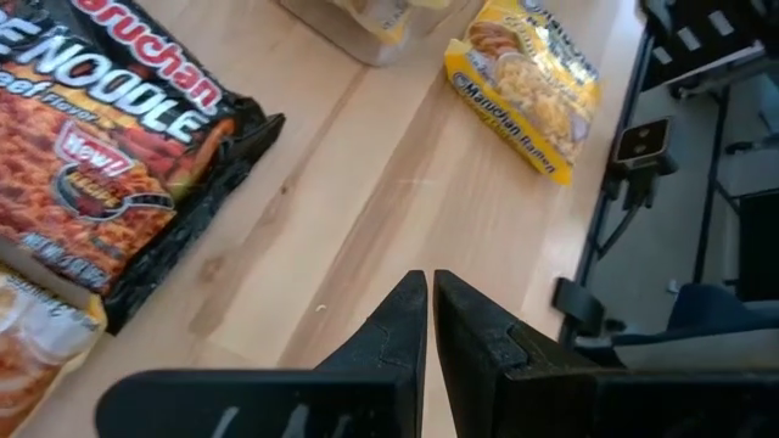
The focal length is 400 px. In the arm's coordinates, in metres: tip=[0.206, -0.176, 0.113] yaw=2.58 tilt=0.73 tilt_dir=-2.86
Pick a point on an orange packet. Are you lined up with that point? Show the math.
Orange packet: at (29, 347)
Going straight down, the gripper lands at: (299, 291)
Error right in the image ≈ -0.103 m
Error up in the image ≈ -0.019 m
Image right, in the arm's axes = (cos(yaw), sin(yaw)) = (cos(2.58), sin(2.58)) = (-0.846, 0.533)
Image up, in the arm's axes = (-sin(yaw), cos(yaw)) = (-0.533, -0.846)
Move = error right * image right + error up * image up = -0.103 * (-0.846, 0.533) + (-0.019) * (-0.533, -0.846) = (0.097, -0.039) m
Goal = tip + move = (0.206, -0.176) + (0.097, -0.039) = (0.303, -0.215) m
Length of the move = sqrt(0.097^2 + (-0.039)^2) = 0.105 m
Lined up (within 0.02 m)? 0.105 >= 0.02, so no
